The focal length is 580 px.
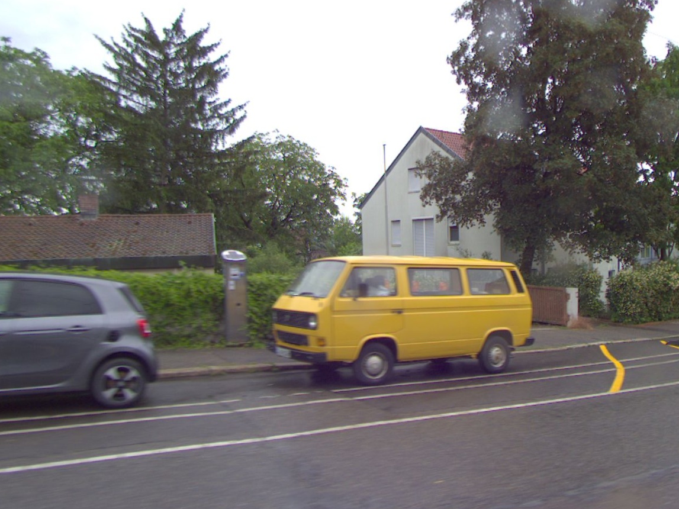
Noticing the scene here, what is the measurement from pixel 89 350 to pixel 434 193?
20378mm

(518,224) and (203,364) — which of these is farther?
(518,224)

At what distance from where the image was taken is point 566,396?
24.0 ft

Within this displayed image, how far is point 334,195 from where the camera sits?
186 feet

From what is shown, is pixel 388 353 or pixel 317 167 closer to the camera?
pixel 388 353

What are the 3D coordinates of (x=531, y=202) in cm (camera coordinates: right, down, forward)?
(875, -228, 2604)

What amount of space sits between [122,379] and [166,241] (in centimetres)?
1576

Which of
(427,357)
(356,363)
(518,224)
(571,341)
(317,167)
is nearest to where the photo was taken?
(356,363)

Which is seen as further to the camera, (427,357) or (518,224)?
(518,224)

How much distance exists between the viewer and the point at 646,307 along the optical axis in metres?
20.1

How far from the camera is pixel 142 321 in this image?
287 inches

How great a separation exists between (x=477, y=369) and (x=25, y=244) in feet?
57.4

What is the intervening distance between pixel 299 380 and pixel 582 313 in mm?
15300

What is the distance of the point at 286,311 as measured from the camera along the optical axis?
28.9ft

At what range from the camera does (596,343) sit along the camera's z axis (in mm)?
13250

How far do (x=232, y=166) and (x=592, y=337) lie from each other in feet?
84.0

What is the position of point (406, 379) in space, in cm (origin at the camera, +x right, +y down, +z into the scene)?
(103, 181, 871)

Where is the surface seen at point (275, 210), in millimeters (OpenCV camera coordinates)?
(-5522, -3685, 52018)

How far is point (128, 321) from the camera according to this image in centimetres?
720

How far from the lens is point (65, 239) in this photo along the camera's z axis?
21.8 metres

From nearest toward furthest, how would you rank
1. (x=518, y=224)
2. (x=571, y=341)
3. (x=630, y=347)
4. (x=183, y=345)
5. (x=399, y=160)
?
(x=183, y=345) → (x=630, y=347) → (x=571, y=341) → (x=518, y=224) → (x=399, y=160)

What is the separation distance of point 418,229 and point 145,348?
25.8 m

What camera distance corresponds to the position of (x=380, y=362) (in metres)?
8.66
